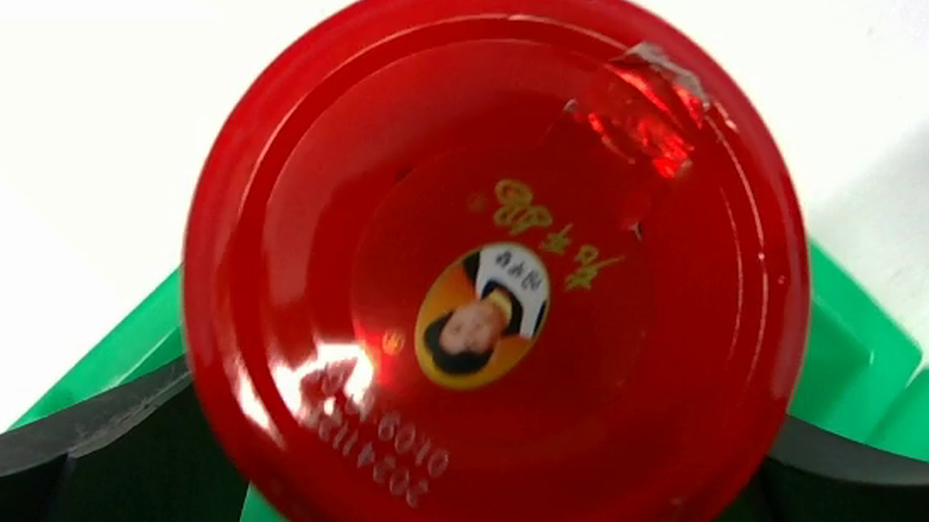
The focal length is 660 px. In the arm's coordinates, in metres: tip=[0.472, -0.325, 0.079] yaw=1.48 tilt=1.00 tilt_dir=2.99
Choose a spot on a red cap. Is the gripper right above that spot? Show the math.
Red cap: at (497, 250)
Going straight down, the gripper lands at: (435, 337)
Offset right in the image ≈ 0.002 m
Offset up in the image ≈ 0.009 m
Image right, in the arm's axes = (cos(yaw), sin(yaw)) = (cos(1.48), sin(1.48)) = (0.091, 0.996)
Image up, in the arm's axes = (-sin(yaw), cos(yaw)) = (-0.996, 0.091)
Move = offset right * image right + offset up * image up = 0.002 * (0.091, 0.996) + 0.009 * (-0.996, 0.091) = (-0.009, 0.003) m
Goal = tip + move = (0.472, -0.325) + (-0.009, 0.003) = (0.463, -0.322) m
Length of the move = sqrt((-0.009)^2 + 0.003^2) = 0.009 m
Lined up (within 0.02 m)? 0.009 < 0.02, so yes
